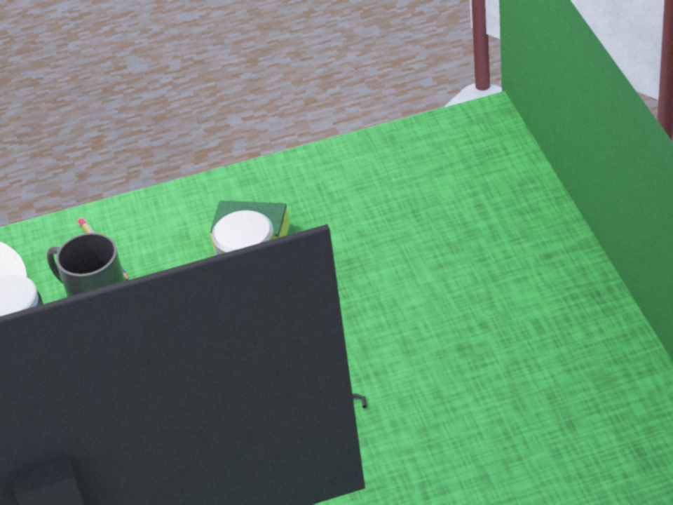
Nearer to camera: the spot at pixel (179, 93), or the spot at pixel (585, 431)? the spot at pixel (585, 431)
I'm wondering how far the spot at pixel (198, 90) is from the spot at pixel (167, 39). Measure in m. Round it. 0.2 m
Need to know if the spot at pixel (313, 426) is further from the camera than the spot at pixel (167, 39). no
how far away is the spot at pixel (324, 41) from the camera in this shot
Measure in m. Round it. 3.9 m
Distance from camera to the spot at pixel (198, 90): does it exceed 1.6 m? yes
